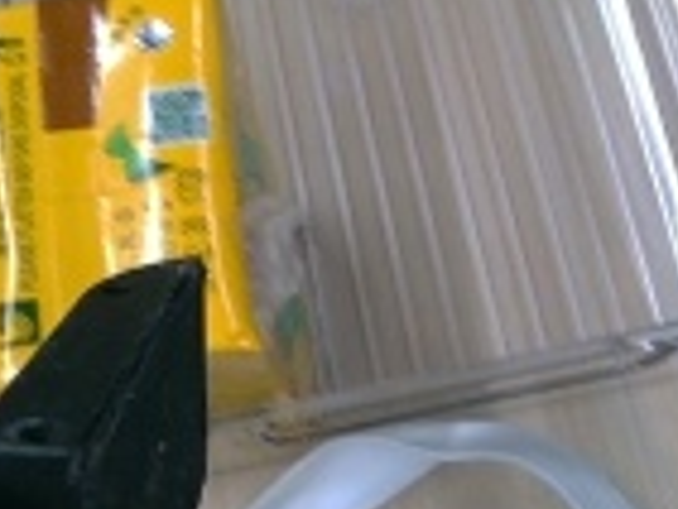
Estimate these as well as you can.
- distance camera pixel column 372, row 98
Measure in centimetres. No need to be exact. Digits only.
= 29
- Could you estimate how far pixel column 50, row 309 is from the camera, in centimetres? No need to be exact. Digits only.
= 15
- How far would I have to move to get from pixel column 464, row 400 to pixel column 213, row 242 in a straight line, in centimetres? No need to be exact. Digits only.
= 12
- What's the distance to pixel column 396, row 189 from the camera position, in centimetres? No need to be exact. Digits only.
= 28
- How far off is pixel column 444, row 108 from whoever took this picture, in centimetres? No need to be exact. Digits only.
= 28
